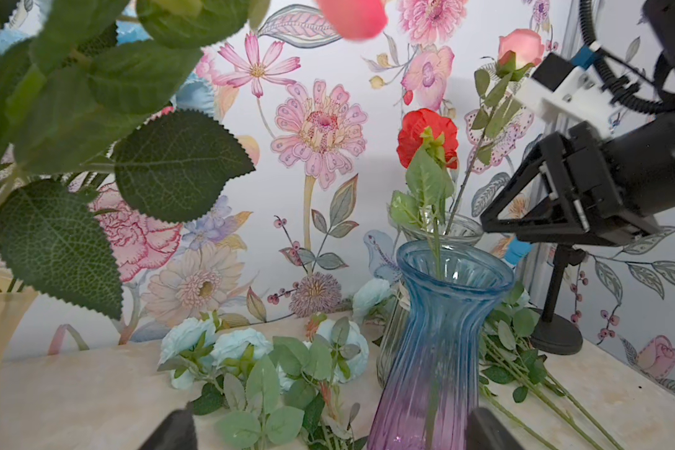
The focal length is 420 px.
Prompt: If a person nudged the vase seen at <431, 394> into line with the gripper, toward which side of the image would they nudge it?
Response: left

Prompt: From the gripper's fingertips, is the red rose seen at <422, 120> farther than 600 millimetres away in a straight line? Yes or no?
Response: no

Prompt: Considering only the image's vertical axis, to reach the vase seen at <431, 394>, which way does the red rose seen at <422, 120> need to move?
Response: down

